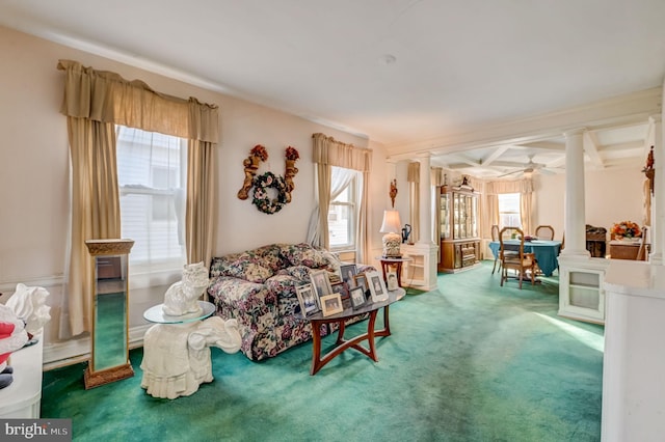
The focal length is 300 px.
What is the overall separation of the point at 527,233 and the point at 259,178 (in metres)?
7.66

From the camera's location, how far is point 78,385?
2123mm

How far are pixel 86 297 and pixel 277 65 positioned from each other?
259cm

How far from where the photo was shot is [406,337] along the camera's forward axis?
3037 millimetres

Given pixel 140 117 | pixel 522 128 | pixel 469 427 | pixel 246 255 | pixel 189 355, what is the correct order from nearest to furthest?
pixel 469 427 < pixel 189 355 < pixel 140 117 < pixel 246 255 < pixel 522 128

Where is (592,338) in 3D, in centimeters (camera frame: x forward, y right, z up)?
(305, 266, -121)

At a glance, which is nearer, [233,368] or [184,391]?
[184,391]

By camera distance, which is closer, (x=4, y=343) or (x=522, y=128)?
(x=4, y=343)

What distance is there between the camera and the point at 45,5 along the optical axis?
2006 millimetres

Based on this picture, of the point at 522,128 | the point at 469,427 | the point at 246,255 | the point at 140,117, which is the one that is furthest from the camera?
the point at 522,128

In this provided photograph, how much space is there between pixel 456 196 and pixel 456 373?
5523 millimetres

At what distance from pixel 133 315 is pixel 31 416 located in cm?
182

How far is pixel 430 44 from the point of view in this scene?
2.40 meters

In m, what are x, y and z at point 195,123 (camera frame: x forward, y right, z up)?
(3.03, -1.39, 0.99)

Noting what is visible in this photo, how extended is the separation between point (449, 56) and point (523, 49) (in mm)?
573

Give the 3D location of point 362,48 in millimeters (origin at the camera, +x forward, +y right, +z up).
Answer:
(2486, 247, 1444)

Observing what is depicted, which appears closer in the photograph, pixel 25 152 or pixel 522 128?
pixel 25 152

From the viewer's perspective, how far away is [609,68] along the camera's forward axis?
2783mm

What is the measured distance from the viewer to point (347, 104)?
3729 millimetres

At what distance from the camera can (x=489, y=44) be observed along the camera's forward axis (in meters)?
2.38

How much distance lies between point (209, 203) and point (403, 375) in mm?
2430

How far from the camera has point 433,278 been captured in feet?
16.8

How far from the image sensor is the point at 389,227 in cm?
477
